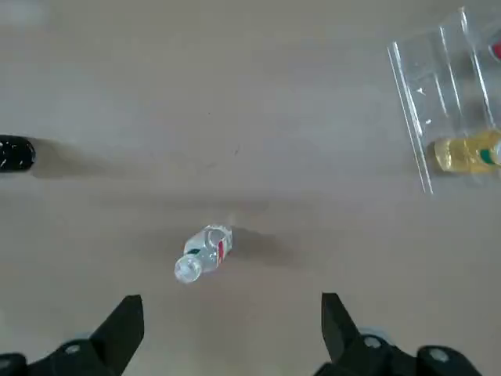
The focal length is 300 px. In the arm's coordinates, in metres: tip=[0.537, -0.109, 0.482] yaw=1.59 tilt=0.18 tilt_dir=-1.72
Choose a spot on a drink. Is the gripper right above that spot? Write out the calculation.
Drink: at (475, 154)
Where the gripper would land: (289, 196)
Error right in the picture ~ 0.277 m
Error up in the picture ~ 0.080 m
Picture right, in the arm's axes = (cos(yaw), sin(yaw)) = (cos(1.59), sin(1.59)) = (-0.019, 1.000)
Picture up, in the arm's axes = (-sin(yaw), cos(yaw)) = (-1.000, -0.019)
Move = error right * picture right + error up * picture up = 0.277 * (-0.019, 1.000) + 0.080 * (-1.000, -0.019) = (-0.085, 0.275) m
Target = tip + move = (0.537, -0.109) + (-0.085, 0.275) = (0.452, 0.166) m
Distance to move = sqrt((-0.085)**2 + 0.275**2) = 0.288 m
Lined up (within 0.02 m)? 0.288 >= 0.02, so no
